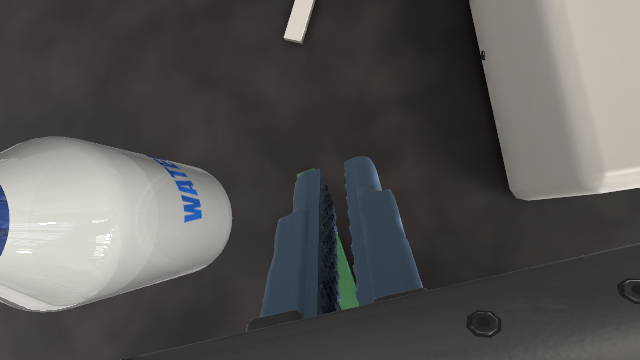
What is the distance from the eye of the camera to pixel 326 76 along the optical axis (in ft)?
0.844

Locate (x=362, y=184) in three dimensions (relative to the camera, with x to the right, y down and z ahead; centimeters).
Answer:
(1.4, 0.1, 12.6)

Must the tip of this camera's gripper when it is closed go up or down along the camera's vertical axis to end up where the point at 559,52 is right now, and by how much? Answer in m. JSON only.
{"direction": "up", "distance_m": 0.049}

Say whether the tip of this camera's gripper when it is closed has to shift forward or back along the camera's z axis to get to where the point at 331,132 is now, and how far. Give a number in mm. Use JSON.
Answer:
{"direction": "forward", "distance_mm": 101}

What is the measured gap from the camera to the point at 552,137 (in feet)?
0.496

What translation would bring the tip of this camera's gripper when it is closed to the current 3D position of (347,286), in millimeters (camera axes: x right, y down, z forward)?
(9, 64, 86)

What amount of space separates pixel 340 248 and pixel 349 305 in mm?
35

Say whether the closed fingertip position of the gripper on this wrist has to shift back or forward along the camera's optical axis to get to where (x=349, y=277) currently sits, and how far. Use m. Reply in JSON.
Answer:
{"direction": "forward", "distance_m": 0.086}

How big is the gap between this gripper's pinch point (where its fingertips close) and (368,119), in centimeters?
10.8

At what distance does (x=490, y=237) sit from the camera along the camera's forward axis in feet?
0.754

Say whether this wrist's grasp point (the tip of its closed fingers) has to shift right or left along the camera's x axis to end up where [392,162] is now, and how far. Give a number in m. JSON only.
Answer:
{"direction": "right", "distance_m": 0.039}

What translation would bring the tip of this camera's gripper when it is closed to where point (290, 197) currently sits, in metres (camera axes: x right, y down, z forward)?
(-0.027, 0.010, 0.102)

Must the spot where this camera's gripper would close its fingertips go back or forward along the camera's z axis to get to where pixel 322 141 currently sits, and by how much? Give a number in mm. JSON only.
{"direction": "forward", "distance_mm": 101}

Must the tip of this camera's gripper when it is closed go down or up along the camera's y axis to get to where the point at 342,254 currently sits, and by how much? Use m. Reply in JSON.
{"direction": "down", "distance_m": 0.045}

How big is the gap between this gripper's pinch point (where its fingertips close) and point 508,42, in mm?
108

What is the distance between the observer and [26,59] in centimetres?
30.4

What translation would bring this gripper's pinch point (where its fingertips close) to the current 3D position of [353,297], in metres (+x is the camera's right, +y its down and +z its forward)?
(0.013, 0.071, 0.085)

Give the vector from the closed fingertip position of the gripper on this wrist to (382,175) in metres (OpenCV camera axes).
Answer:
(0.032, -0.005, 0.092)
